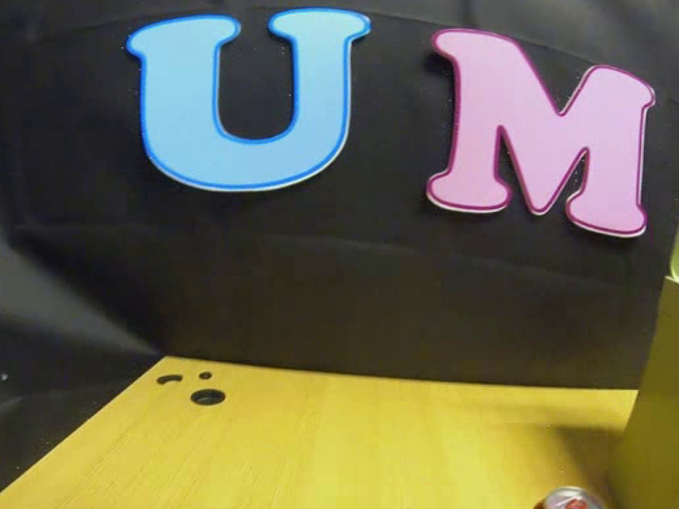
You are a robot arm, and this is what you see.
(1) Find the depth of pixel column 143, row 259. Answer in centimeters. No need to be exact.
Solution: 61 cm
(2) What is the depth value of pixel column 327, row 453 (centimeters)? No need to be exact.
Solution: 45 cm
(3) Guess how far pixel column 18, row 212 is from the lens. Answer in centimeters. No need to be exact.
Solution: 57 cm
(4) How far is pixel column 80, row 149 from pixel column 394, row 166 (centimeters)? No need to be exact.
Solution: 47 cm
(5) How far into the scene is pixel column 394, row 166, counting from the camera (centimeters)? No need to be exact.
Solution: 57 cm
